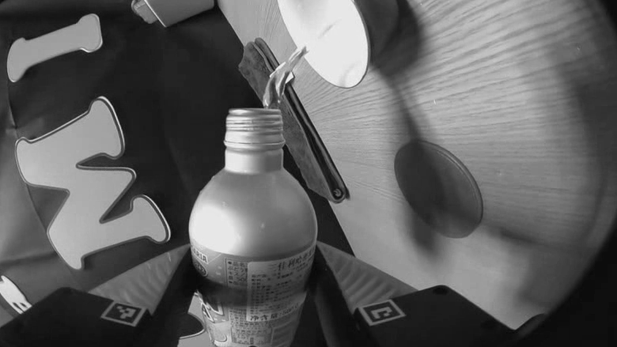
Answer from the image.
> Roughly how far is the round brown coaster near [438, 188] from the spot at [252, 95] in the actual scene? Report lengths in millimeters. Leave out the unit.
418
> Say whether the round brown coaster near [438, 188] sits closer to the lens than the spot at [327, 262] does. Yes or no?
no
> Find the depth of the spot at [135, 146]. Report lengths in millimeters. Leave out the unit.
395
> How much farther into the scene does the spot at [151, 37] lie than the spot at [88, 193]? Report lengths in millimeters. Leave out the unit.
71
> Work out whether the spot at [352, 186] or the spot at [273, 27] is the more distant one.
spot at [352, 186]
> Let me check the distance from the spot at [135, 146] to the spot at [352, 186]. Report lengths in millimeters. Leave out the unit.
405
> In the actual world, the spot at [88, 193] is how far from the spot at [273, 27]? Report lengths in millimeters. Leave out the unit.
477
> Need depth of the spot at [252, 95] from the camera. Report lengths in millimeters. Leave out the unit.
495
